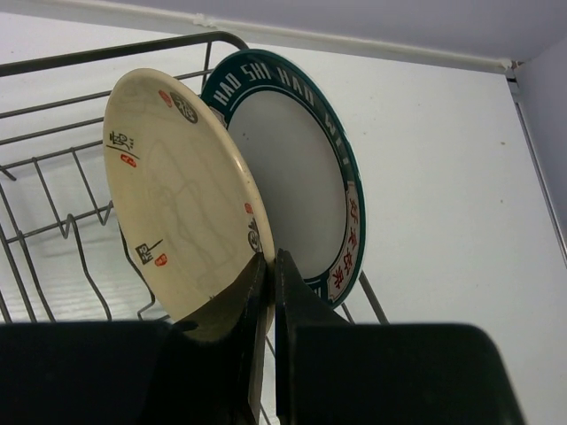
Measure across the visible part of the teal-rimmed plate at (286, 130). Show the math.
Actual size ≈ 16.4 cm
Opposite edges: (241, 51), (356, 279)
Apparent size = √((356 - 241)² + (279 - 51)²) = 255 px
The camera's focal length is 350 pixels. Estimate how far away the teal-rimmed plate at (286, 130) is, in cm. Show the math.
Depth = focal length × actual size / apparent size = 350 × 16.4 / 255 = 22.5 cm
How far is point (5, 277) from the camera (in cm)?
28.4
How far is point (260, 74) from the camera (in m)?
0.233
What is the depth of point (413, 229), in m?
0.428
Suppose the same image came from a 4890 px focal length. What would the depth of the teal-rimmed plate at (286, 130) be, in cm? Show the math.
Depth = focal length × actual size / apparent size = 4890 × 16.4 / 255 = 314.5 cm
